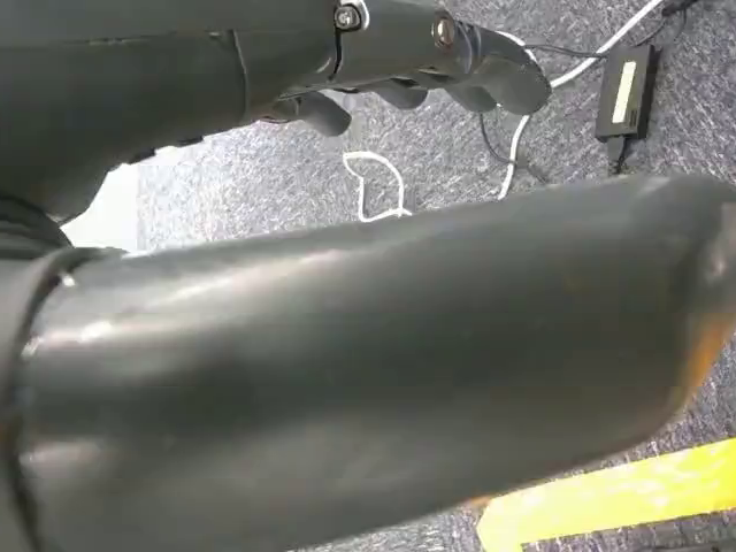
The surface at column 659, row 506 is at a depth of 40.8 cm.
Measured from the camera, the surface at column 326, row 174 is 81.4 cm away.
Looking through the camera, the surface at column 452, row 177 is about 62.4 cm away.
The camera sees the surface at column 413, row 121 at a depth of 68.8 cm.
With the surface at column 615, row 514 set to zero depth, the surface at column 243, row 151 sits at 58.5 cm.
